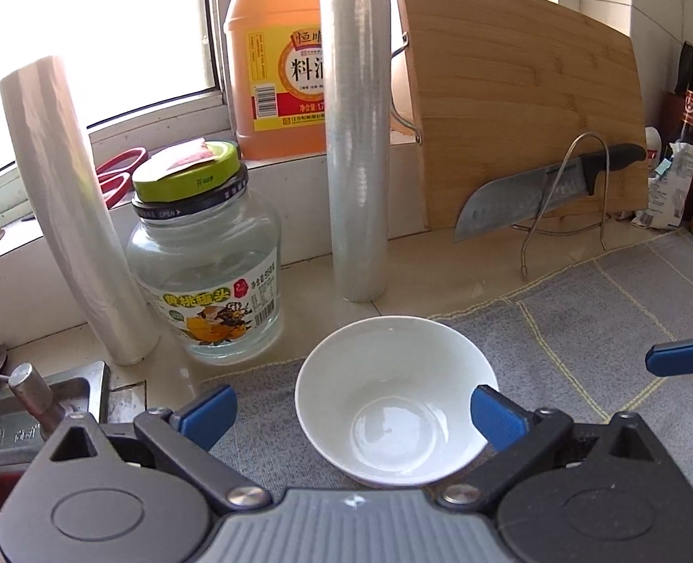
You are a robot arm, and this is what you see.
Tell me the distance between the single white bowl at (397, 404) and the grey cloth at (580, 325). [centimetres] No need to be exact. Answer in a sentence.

Taking depth into account, the single white bowl at (397, 404) and the grey cloth at (580, 325) are 19 centimeters apart.

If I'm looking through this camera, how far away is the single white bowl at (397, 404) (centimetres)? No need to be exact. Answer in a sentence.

The single white bowl at (397, 404) sits 23 centimeters from the camera.

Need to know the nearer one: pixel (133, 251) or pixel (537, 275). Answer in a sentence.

Looking at pixel (133, 251) and pixel (537, 275), the camera sits closer to pixel (133, 251).

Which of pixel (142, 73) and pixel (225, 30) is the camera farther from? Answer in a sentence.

Of pixel (142, 73) and pixel (225, 30), the camera is farther from pixel (142, 73).

